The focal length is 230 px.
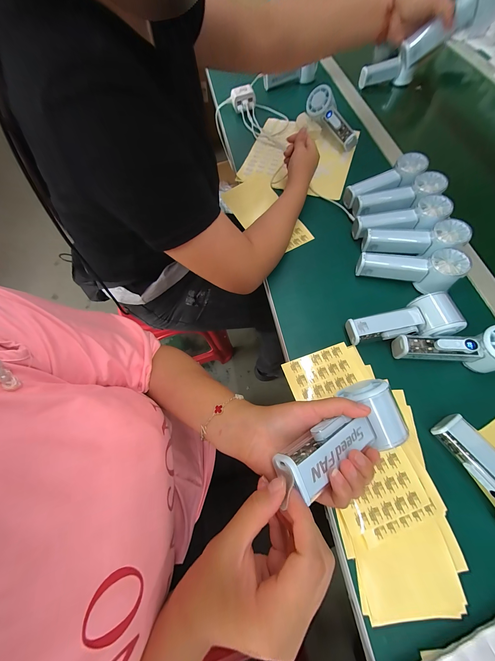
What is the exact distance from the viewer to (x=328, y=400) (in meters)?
0.227

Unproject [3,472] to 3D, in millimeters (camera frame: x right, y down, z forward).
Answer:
(-168, 97, 157)

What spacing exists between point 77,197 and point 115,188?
0.273 feet

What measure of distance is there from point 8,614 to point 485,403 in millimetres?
533

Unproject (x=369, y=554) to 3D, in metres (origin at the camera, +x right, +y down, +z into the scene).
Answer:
(0.141, 0.258, 0.264)

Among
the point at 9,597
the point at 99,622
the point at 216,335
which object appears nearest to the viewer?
the point at 9,597

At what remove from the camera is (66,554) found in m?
0.173

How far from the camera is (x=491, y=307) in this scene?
396 mm

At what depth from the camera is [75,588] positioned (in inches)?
6.69

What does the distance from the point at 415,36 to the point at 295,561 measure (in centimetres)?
76.9

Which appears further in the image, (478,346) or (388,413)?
(478,346)

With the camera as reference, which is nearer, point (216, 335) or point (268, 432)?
point (268, 432)

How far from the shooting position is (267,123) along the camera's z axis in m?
0.609

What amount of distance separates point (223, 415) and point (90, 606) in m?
0.165

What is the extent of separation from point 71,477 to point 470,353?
18.91 inches

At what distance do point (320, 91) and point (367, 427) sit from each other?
27.53 inches

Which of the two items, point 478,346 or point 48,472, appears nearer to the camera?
point 48,472

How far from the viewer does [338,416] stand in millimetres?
222

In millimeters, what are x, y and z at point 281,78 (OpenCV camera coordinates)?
(97, -713, 650)

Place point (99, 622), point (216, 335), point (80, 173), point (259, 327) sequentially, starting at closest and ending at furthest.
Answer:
point (99, 622) → point (80, 173) → point (259, 327) → point (216, 335)

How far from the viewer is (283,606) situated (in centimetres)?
12.9

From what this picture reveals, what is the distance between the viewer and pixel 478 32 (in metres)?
0.764

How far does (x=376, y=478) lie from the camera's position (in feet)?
0.943
